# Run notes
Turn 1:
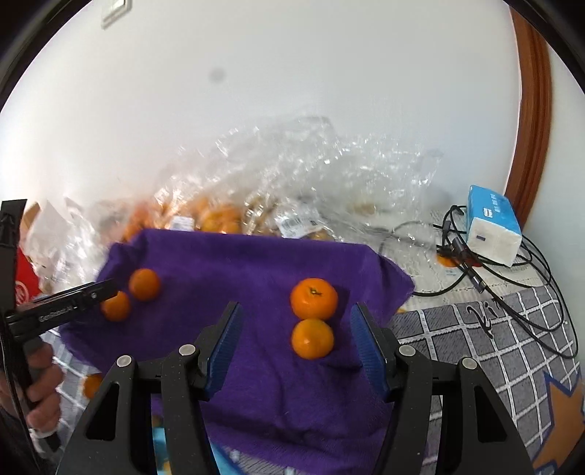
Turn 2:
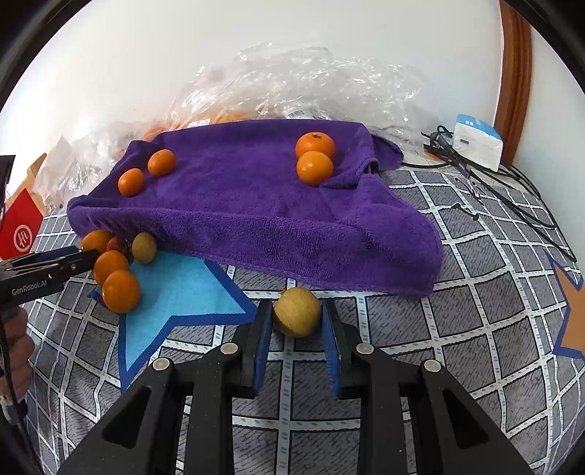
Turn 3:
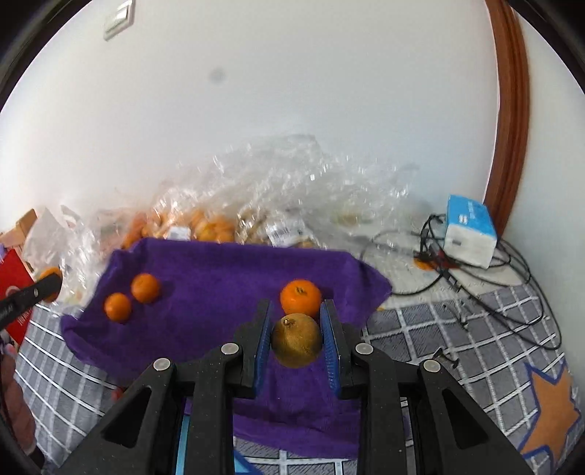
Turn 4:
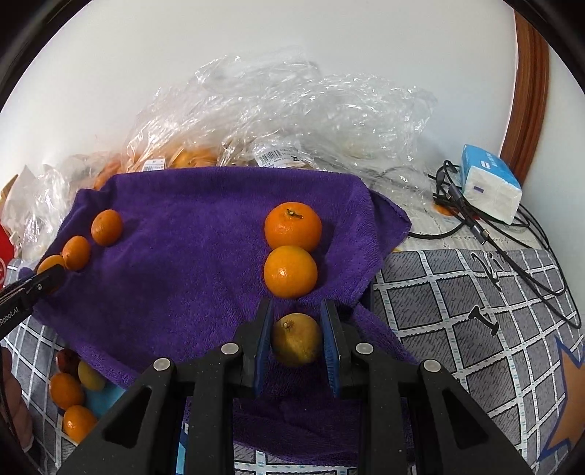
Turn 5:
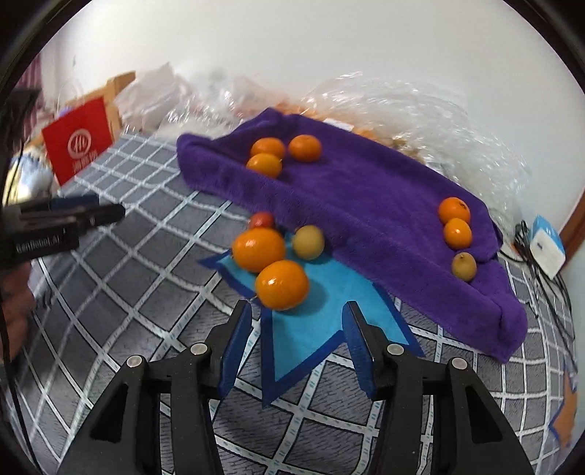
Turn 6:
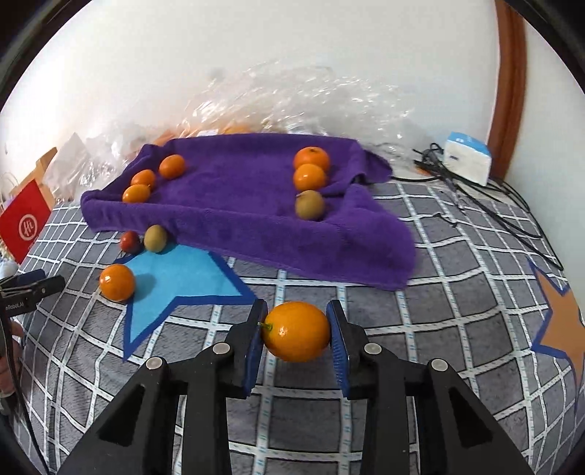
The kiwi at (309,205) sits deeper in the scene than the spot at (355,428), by 100 mm.
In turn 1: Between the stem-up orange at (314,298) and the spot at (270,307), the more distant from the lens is the spot at (270,307).
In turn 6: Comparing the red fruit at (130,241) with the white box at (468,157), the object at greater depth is the white box.
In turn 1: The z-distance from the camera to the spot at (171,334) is 196 mm.
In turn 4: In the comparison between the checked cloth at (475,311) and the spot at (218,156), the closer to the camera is the checked cloth at (475,311).
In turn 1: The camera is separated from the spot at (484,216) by 228 mm.
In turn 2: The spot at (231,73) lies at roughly 300 mm from the camera.
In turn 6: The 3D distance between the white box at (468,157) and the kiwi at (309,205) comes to 303 mm.
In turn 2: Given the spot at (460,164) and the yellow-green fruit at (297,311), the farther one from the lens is the spot at (460,164).
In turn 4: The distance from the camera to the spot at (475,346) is 108 mm.
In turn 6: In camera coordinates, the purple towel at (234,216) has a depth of 159 mm.
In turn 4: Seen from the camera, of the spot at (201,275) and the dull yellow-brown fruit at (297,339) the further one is the spot at (201,275).
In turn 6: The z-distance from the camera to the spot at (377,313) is 138 mm.
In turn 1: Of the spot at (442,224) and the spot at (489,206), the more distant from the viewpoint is the spot at (442,224).
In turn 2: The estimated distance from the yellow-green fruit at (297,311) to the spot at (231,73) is 411 mm.
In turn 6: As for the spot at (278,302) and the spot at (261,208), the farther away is the spot at (261,208).
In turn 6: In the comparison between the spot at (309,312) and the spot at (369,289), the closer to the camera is the spot at (309,312).
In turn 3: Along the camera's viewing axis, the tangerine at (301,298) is 214 mm out.
